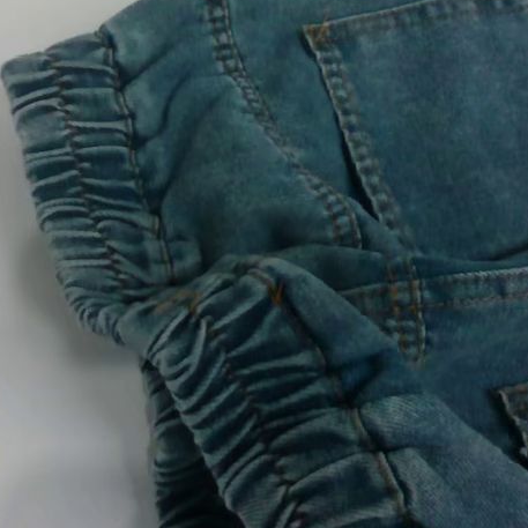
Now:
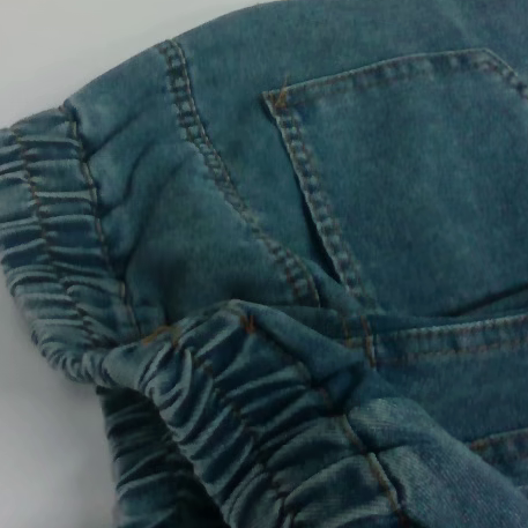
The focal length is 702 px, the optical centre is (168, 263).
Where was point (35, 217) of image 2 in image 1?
[68, 148]
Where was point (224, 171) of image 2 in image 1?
[263, 106]
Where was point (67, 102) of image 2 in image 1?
[103, 27]
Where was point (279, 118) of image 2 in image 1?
[319, 53]
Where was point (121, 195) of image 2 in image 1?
[157, 127]
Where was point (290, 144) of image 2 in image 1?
[330, 81]
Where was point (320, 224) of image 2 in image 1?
[359, 164]
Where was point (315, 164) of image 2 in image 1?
[355, 103]
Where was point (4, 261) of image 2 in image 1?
[35, 193]
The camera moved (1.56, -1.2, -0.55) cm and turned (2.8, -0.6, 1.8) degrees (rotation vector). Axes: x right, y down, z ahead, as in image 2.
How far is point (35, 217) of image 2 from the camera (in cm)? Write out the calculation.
In image 1: (68, 148)
Lens distortion: small
With the camera's turn undone = (68, 148) rotated by (-2.8, 0.6, -1.8) degrees = (73, 186)
Parallax in x = 73 − 35 = 38 px
Pixels from centre = 73 − 168 = -95 px
Depth = (focal length × move right − pixels from centre × move ahead) / parallax = (702 × 1.56 − (-95) × (-0.55)) / 38 = (1095.12 − 52.25) / 38 = 1042.87 / 38 = 27.4 cm
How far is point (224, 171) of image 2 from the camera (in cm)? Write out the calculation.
In image 1: (263, 106)
Lens distortion: small
With the camera's turn undone = (263, 106) rotated by (-2.8, 0.6, -1.8) degrees = (265, 138)
Parallax in x = 265 − 224 = 41 px
Pixels from centre = 265 − 168 = 97 px
Depth = (focal length × move right − pixels from centre × move ahead) / parallax = (702 × 1.56 − 97 × (-0.55)) / 41 = (1095.12 − (-53.35)) / 41 = 1148.47 / 41 = 28.0 cm
